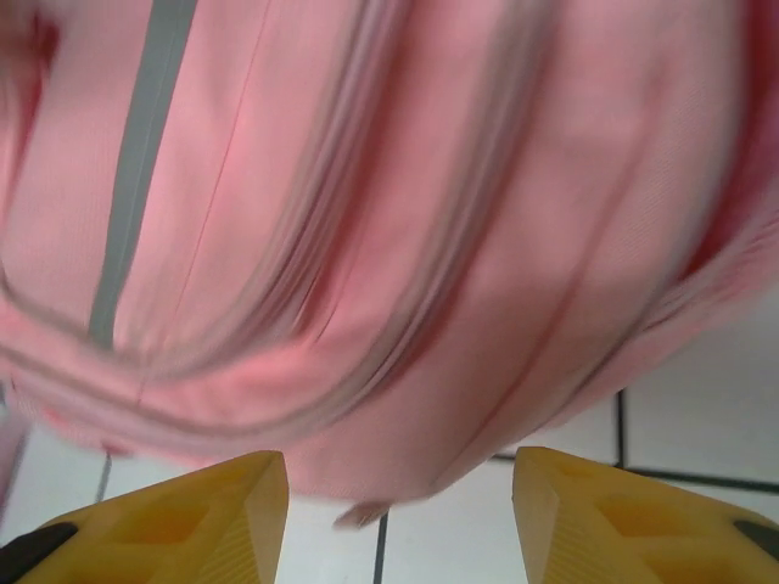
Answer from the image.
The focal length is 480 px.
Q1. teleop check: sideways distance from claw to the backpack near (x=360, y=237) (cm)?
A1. 1.0 cm left

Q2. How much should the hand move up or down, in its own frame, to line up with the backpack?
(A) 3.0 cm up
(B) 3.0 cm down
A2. A

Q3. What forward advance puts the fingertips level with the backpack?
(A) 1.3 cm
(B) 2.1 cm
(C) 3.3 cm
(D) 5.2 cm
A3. D

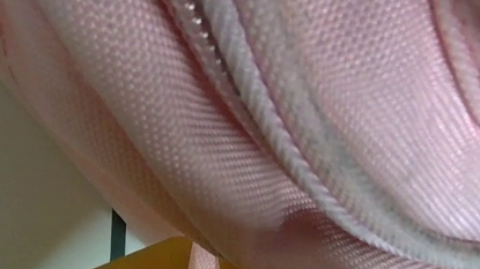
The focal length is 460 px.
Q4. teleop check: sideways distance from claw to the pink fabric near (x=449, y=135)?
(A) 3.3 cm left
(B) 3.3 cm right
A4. B

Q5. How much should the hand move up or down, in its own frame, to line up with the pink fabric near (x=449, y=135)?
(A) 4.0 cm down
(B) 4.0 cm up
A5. B

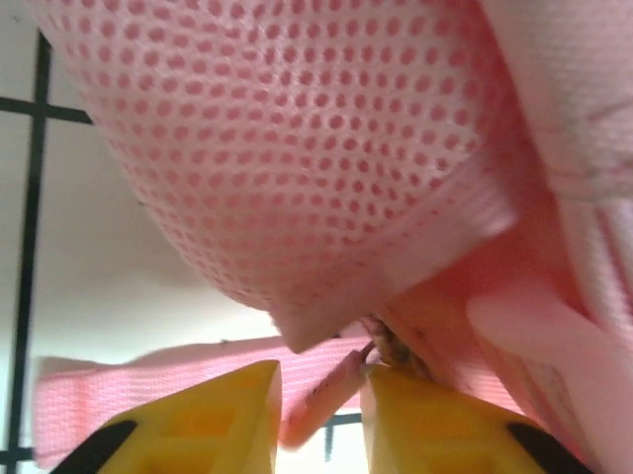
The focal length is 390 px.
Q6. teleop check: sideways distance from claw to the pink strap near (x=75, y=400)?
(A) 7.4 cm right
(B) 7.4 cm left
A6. B

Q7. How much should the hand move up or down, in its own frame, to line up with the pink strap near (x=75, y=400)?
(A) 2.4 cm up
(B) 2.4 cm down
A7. B

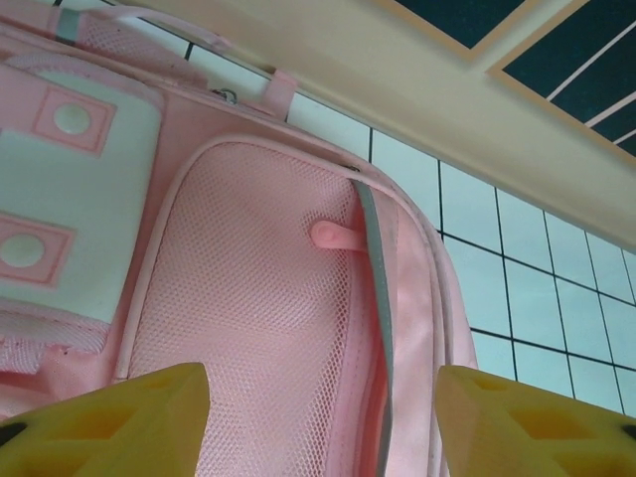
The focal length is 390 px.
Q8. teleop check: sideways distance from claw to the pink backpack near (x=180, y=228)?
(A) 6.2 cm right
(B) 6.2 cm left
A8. B

